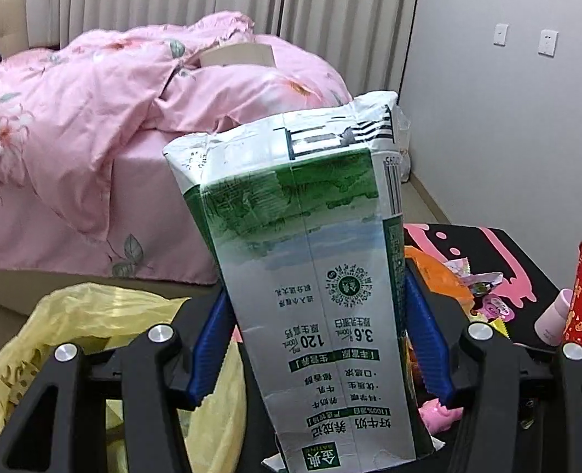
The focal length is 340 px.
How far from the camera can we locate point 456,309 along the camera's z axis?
0.284ft

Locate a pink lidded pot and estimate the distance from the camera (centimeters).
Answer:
(554,320), 33.5 centimeters

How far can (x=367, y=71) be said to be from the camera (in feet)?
6.707

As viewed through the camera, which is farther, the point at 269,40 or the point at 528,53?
the point at 269,40

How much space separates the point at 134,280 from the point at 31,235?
0.267 metres

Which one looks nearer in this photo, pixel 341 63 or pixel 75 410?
pixel 75 410

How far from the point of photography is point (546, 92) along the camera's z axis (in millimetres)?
780

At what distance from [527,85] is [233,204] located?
124.1cm

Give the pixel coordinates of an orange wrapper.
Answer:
(436, 282)

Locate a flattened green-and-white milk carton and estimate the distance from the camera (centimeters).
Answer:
[321, 293], 10.0 centimeters

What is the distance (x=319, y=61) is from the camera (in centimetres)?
90.4

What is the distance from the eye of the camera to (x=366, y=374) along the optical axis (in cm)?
10.1

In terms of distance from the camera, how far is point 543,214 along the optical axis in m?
0.864

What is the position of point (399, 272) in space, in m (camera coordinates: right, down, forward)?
(0.033, 0.012, 0.100)

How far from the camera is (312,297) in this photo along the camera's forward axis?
0.100 m

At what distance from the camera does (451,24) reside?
1338 millimetres

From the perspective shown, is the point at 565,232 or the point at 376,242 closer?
the point at 376,242

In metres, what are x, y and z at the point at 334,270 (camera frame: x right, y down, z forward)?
(0.013, 0.010, 0.099)

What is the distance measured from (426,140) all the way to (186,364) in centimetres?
192.5

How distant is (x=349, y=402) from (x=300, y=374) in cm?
2.0
